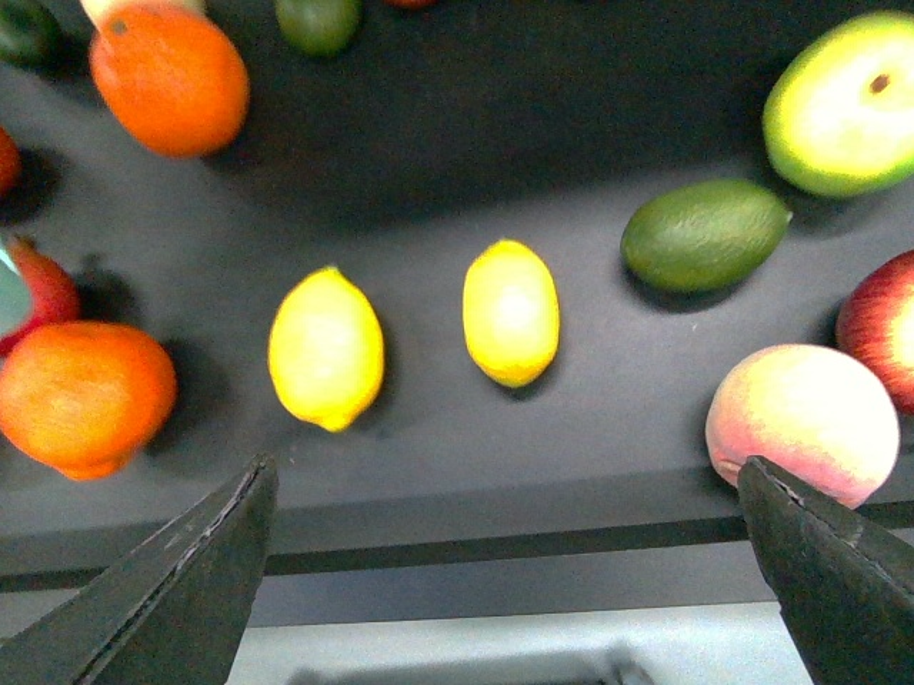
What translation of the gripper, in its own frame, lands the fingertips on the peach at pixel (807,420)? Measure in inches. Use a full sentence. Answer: The gripper should go 5 in right, 2 in down and 4 in forward.
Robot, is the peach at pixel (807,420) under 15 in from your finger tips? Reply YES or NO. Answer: YES
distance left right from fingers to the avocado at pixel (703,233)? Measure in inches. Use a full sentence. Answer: The side offset from the fingertips to the avocado at pixel (703,233) works out to 4 in right.
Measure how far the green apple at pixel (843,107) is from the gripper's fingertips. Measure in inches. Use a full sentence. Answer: The straight-line distance between the gripper tips and the green apple at pixel (843,107) is 10 in.
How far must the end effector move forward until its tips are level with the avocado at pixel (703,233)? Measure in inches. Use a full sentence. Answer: Projected onto the approach axis, the distance from the fingertips to the avocado at pixel (703,233) comes to 7 in.
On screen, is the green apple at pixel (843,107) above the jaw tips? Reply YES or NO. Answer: YES.
